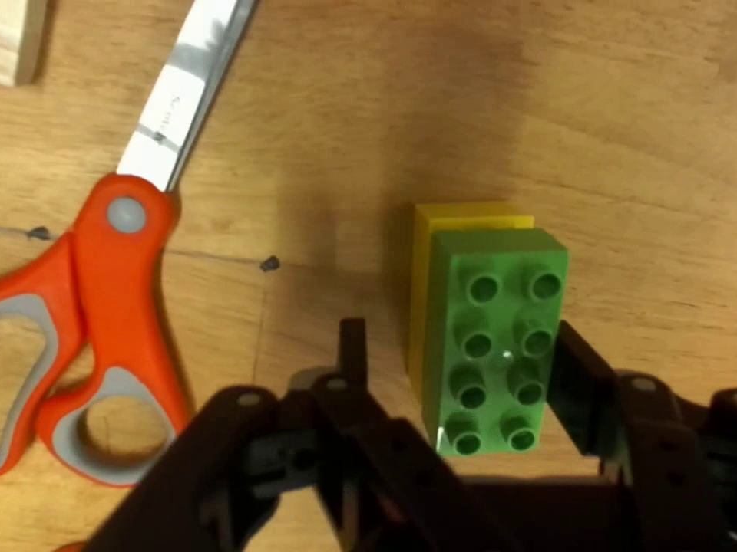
Query: A pointer held at the green block at column 499, row 269 should indicate the scissors at column 79, row 290. Which way in the image does it aim horizontally, right or left?
Result: Left
Query: If someone meant to list the blade at column 192, row 73 and the scissors at column 79, row 290 from right to left but mistakenly went left to right, which would they name first, the scissors at column 79, row 290 or the blade at column 192, row 73?
Result: The scissors
Query: To swap the places of the blade at column 192, row 73 and the green block at column 499, row 269, which way in the image must the blade at column 192, row 73 move, right or left?
Result: Right
